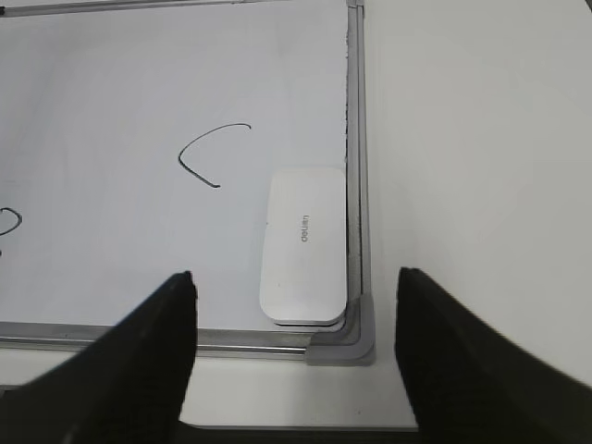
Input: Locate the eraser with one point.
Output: (304,244)
